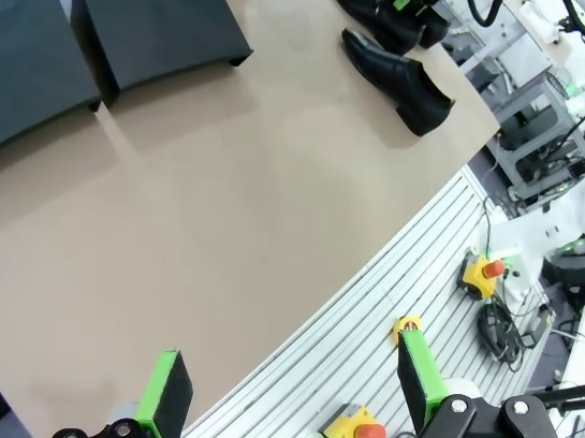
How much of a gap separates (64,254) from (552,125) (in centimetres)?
310.9

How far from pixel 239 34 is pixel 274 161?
0.658ft

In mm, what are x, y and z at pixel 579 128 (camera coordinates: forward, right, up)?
(2031, 1884, 624)

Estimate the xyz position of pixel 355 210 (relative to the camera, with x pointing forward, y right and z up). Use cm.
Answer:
(60.1, 9.8, 1.3)

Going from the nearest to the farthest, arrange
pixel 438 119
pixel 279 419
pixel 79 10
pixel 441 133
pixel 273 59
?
pixel 79 10 < pixel 279 419 < pixel 273 59 < pixel 438 119 < pixel 441 133

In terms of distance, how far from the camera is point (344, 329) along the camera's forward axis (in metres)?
0.677

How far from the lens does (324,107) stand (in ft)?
2.150

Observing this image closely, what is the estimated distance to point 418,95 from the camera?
666 mm

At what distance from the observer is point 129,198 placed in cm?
44.5

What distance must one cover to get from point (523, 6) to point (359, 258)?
242.8cm

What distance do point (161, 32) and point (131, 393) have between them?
44.8 cm

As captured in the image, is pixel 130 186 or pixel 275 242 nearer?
pixel 130 186

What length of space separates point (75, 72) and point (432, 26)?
0.845 meters

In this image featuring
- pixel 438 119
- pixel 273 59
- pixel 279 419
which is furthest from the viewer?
pixel 438 119

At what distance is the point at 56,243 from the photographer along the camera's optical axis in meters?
0.384

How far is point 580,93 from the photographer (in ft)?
7.288

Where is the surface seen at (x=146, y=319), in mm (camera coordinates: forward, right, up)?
(404, -163, -111)

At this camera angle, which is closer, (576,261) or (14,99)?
(14,99)

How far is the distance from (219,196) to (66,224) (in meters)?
0.199

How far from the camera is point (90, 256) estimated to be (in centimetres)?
39.9

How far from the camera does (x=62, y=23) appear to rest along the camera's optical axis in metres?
0.385

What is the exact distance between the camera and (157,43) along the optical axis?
45.8 centimetres

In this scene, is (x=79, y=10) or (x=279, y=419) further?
(x=279, y=419)
